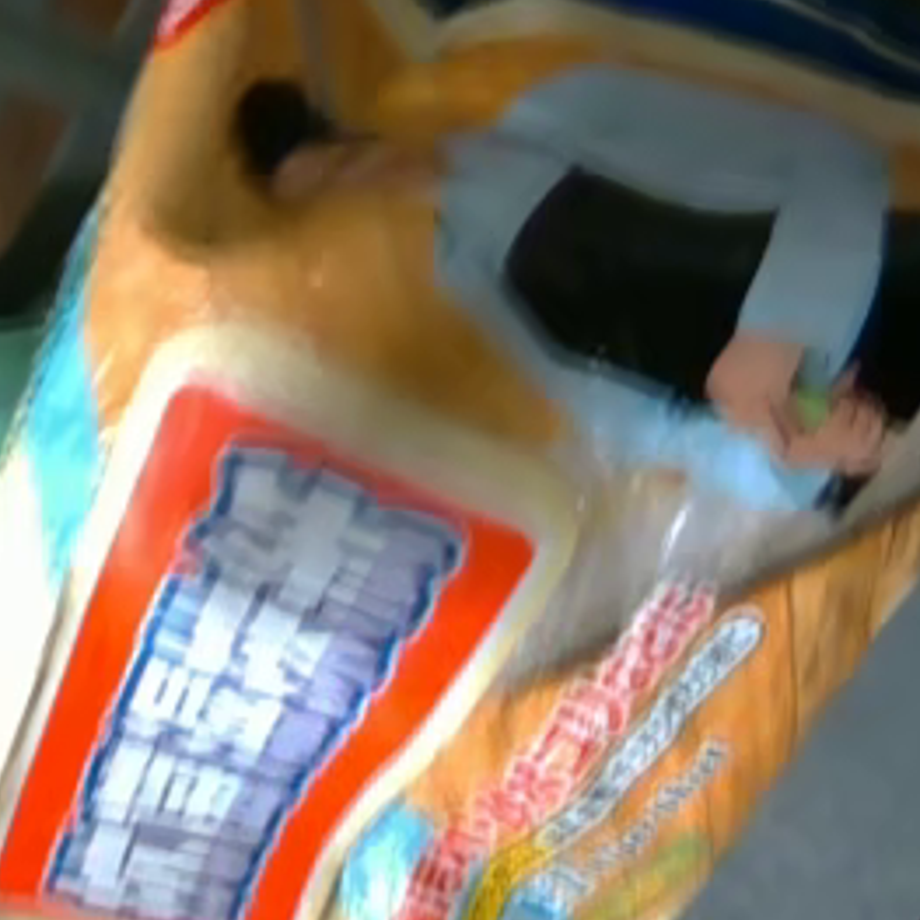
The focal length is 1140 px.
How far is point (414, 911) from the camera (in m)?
0.153
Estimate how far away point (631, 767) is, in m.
0.136
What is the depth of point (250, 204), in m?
0.123
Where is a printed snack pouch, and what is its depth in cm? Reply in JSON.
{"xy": [596, 264], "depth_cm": 11.6}
